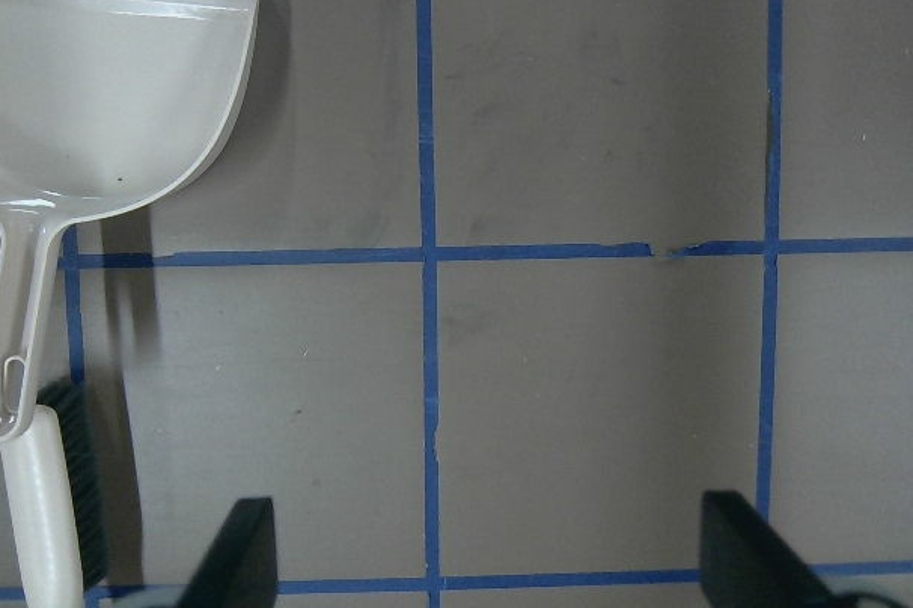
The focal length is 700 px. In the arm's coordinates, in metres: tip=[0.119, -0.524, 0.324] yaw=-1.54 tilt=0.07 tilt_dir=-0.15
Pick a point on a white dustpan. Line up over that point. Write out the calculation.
White dustpan: pixel (97, 85)
Going straight down, the gripper lands at: (448, 329)
Gap right in the picture ≈ -0.231 m
Gap up in the picture ≈ 0.169 m
Picture right, in the arm's axes = (cos(yaw), sin(yaw)) = (cos(-1.54), sin(-1.54)) = (0.031, -1.000)
Picture up, in the arm's axes = (-sin(yaw), cos(yaw)) = (1.000, 0.031)
Move = gap right * picture right + gap up * picture up = -0.231 * (0.031, -1.000) + 0.169 * (1.000, 0.031) = (0.162, 0.236) m
New position = tip + move = (0.119, -0.524) + (0.162, 0.236) = (0.281, -0.288) m
Distance to move = sqrt(0.162^2 + 0.236^2) = 0.286 m
Lined up before moving (within 0.02 m)? 0.286 >= 0.02, so no
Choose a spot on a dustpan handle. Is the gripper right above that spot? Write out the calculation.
Dustpan handle: pixel (6, 380)
Going straight down, the gripper lands at: (448, 329)
Gap right in the picture ≈ -0.255 m
Gap up in the picture ≈ -0.013 m
Picture right, in the arm's axes = (cos(yaw), sin(yaw)) = (cos(-1.54), sin(-1.54)) = (0.031, -1.000)
Picture up, in the arm's axes = (-sin(yaw), cos(yaw)) = (1.000, 0.031)
Move = gap right * picture right + gap up * picture up = -0.255 * (0.031, -1.000) + (-0.013) * (1.000, 0.031) = (-0.021, 0.255) m
New position = tip + move = (0.119, -0.524) + (-0.021, 0.255) = (0.098, -0.269) m
Distance to move = sqrt((-0.021)^2 + 0.255^2) = 0.256 m
Lined up (within 0.02 m)? 0.256 >= 0.02, so no
